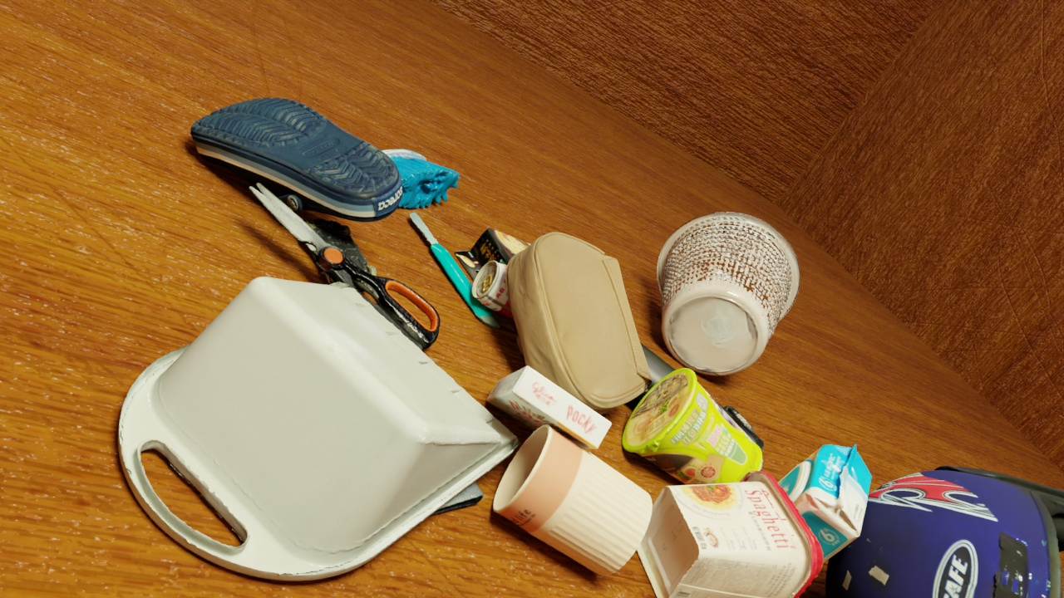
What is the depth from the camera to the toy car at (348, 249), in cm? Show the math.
Edge pixels: (317, 218), (374, 272)
Real size parallel to the image plane ≈ 8.1 cm
Size in the image = √((374 − 317)² + (272 − 218)²) = 79 px
Focal length ≈ 760 px
Depth = focal length × real size / size in the image = 760 × 8.1 / 79 = 77.9 cm
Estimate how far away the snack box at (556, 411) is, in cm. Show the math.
Edge pixels: (500, 379), (602, 440)
Real size parallel to the image plane ≈ 10.7 cm
Size in the image = √((602 − 500)² + (440 − 379)²) = 119 px
Depth = focal length × real size / size in the image = 760 × 10.7 / 119 = 68.3 cm
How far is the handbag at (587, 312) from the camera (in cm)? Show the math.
Edge pixels: (549, 232), (599, 411)
Real size parallel to the image plane ≈ 20.5 cm
Size in the image = √((599 − 549)² + (411 − 232)²) = 186 px
Depth = focal length × real size / size in the image = 760 × 20.5 / 186 = 83.8 cm
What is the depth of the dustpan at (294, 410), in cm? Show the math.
Edge pixels: (174, 539), (413, 341)
Real size parallel to the image plane ≈ 22.9 cm
Size in the image = √((413 − 174)² + (539 − 341)²) = 310 px
Depth = focal length × real size / size in the image = 760 × 22.9 / 310 = 56.1 cm
